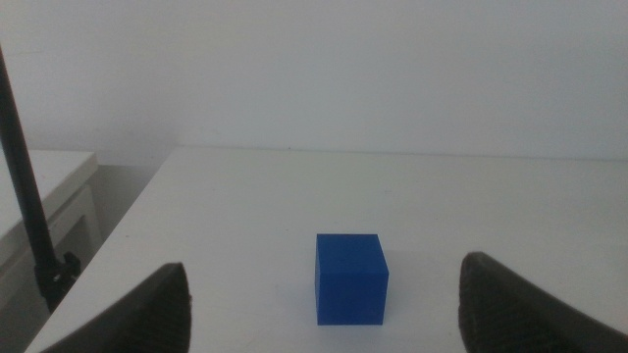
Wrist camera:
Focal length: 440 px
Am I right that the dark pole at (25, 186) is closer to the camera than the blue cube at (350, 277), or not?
no
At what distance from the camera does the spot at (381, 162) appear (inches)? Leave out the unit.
25
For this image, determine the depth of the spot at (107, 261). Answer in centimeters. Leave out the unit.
42
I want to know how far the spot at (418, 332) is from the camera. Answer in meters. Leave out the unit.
0.34
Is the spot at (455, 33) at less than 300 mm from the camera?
no
